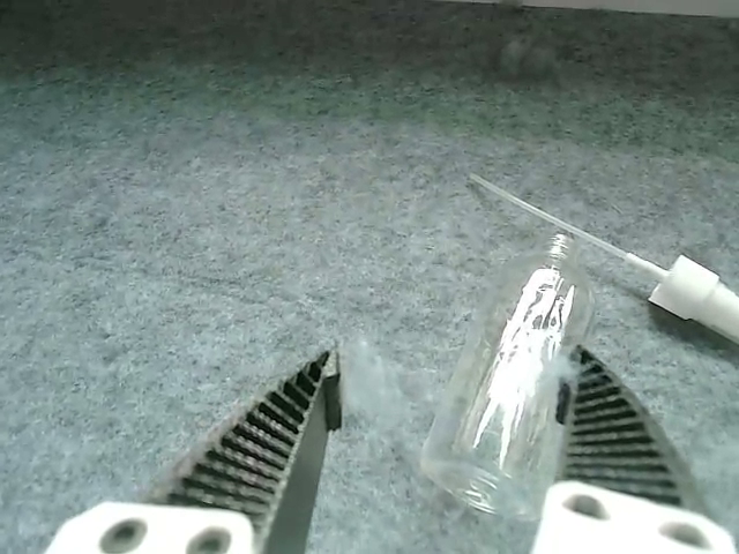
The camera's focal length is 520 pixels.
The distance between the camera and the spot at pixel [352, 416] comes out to 20.6 cm.
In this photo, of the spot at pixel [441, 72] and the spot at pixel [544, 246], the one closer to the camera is the spot at pixel [544, 246].
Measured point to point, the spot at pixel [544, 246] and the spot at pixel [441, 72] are 16.0 cm apart.
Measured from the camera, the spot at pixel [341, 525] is 18.3 cm away.
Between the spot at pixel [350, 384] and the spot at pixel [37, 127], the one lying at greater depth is the spot at pixel [37, 127].
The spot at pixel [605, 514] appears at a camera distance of 7.4 cm.
